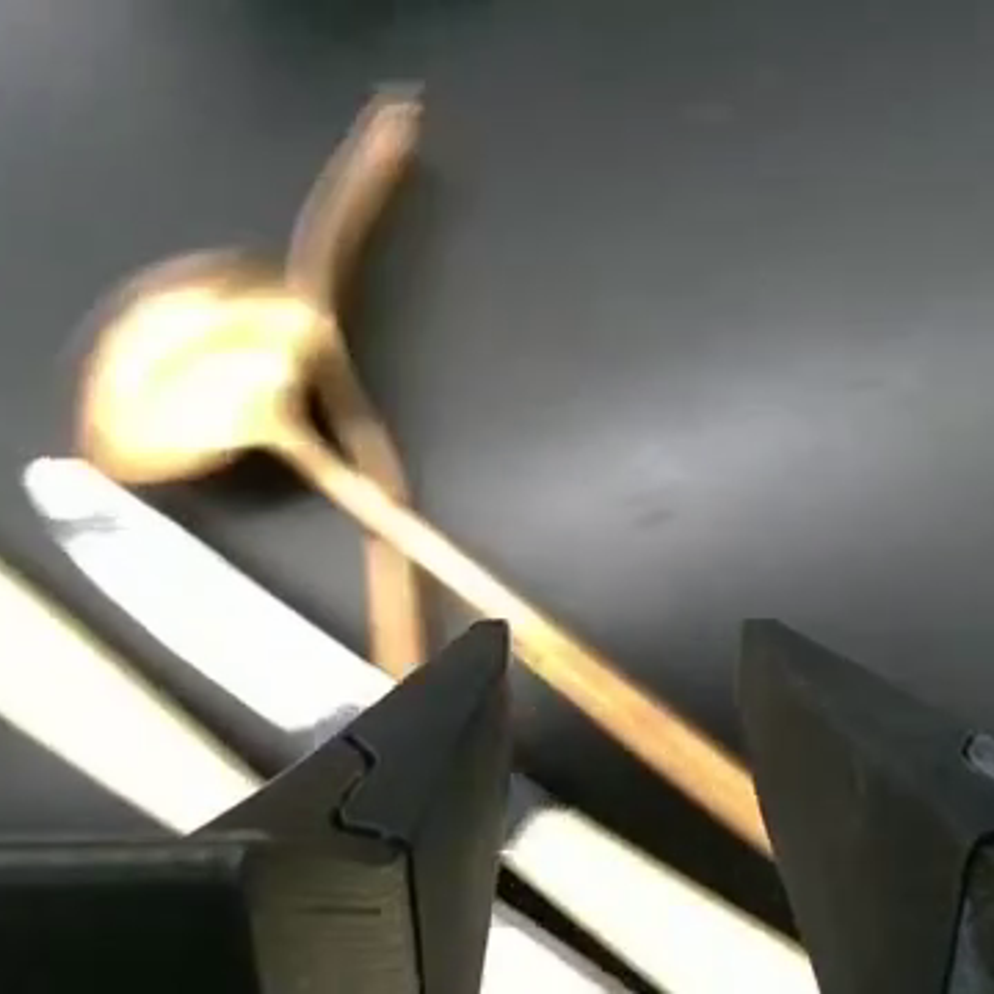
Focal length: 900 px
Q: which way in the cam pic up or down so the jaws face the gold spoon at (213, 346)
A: up
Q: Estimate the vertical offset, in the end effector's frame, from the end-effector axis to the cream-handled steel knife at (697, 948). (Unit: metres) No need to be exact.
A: down by 0.05 metres
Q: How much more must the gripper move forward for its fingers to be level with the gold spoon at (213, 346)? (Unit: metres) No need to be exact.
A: 0.05 metres
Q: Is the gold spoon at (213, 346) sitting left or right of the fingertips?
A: left
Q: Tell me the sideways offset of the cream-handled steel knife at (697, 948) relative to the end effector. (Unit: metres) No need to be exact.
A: right by 0.01 metres
